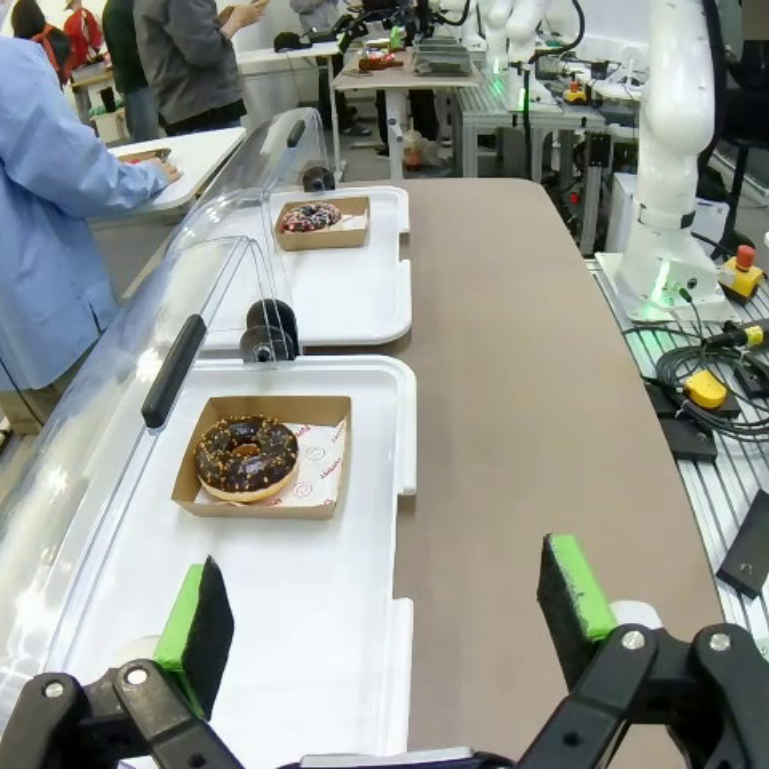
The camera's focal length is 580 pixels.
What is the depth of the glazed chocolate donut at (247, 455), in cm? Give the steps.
Real size: about 8.8 cm
Edges: (196, 459), (297, 459)
Size in pixels = 297 - 196 = 101 px
Depth = focal length * real size / size in pixels = 580 * 8.8 / 101 = 50.5 cm
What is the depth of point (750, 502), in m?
0.589
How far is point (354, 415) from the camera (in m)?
0.559
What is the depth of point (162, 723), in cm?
8.5
